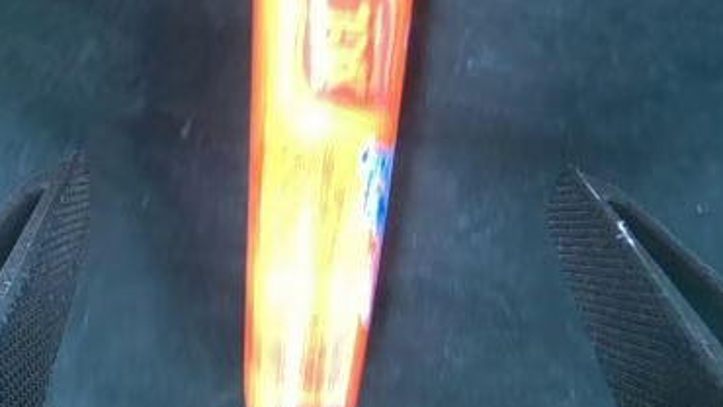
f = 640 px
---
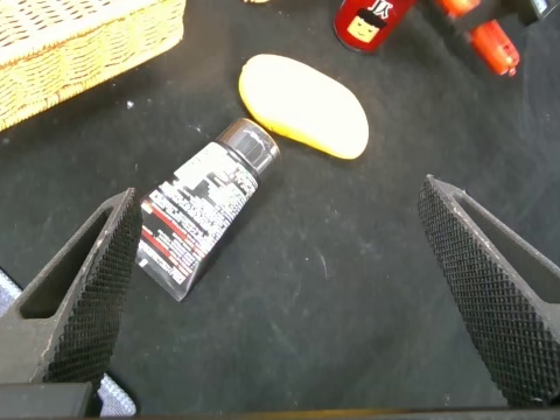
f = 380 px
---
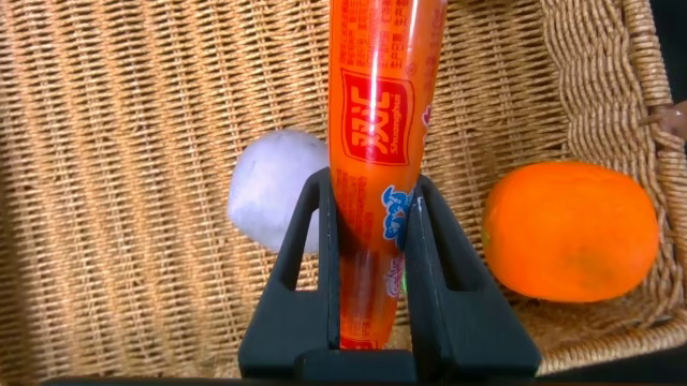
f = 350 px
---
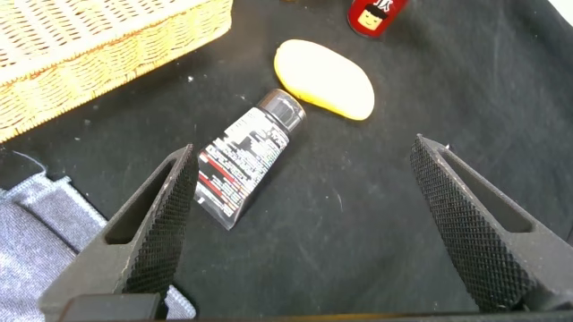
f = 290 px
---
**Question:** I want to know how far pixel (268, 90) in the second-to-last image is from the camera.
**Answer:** 22 cm

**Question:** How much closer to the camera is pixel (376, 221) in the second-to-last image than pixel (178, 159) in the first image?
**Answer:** 3 cm

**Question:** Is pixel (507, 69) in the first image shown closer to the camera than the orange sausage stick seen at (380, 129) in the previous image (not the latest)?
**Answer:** no

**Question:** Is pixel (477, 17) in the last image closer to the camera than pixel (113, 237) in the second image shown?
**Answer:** no

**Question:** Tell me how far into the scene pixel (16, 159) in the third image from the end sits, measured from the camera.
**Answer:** 25 cm

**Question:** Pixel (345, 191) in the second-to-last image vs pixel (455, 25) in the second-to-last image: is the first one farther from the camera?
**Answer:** no

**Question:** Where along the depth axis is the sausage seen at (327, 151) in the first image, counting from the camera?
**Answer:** 12 cm

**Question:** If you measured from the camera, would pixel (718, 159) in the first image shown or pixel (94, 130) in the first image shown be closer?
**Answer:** pixel (94, 130) in the first image shown

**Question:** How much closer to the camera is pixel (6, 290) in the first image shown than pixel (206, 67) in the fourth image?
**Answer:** 22 cm

